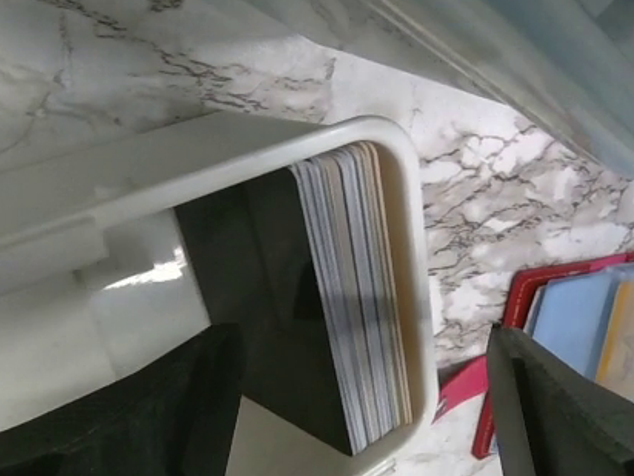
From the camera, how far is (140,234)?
0.170 metres

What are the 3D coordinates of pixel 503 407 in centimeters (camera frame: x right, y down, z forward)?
(4.2, 3.8, 12.9)

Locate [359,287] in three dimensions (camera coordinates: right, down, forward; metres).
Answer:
(0.010, 0.012, 0.143)

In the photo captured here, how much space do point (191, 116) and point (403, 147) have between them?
2.59 inches

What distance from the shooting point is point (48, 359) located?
0.166m

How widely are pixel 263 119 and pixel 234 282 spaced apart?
0.044 m

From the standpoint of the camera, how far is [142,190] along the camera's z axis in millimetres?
108

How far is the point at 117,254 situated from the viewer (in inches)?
6.62

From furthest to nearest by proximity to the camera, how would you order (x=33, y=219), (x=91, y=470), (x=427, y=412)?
(x=427, y=412), (x=33, y=219), (x=91, y=470)

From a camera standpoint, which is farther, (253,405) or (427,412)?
(253,405)

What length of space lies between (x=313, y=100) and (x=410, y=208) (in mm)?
64

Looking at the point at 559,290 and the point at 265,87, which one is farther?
the point at 559,290

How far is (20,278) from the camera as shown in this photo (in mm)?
99

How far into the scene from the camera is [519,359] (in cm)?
11.5

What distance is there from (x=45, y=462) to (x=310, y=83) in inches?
5.48

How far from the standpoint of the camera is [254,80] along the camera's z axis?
0.581 ft

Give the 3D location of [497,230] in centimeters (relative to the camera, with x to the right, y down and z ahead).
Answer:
(7.9, -0.3, 25.8)

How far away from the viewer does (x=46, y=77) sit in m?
0.150

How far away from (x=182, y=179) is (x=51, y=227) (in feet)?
0.074

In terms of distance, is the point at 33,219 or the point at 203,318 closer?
the point at 33,219

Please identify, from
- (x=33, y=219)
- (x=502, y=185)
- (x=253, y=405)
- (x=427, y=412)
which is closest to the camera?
(x=33, y=219)

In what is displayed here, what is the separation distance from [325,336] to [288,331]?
16 mm

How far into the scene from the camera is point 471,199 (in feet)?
0.794
